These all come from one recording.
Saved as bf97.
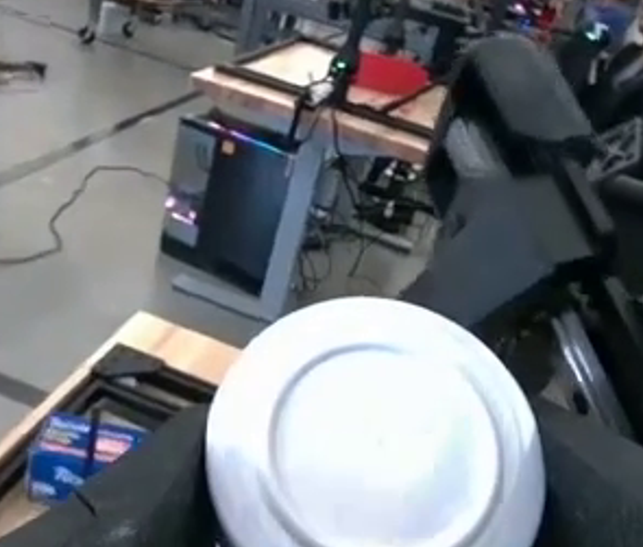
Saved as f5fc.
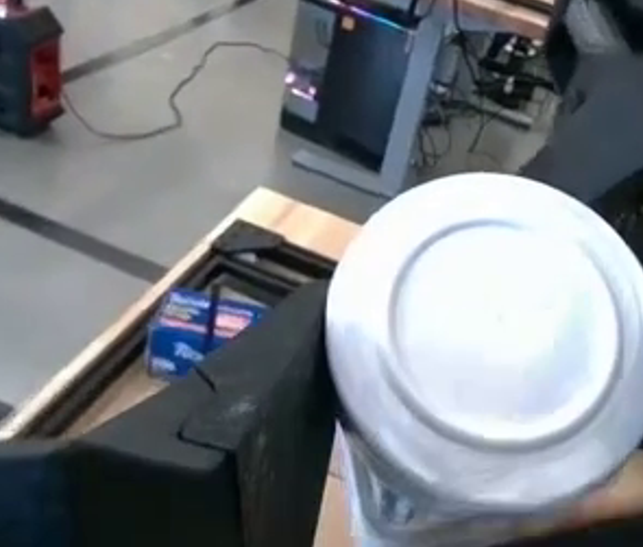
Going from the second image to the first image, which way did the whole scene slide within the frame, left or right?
Left.
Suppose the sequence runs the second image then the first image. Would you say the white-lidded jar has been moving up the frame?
No.
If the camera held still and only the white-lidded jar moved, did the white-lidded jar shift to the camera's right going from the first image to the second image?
Yes.
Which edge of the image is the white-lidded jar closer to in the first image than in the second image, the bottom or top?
Bottom.
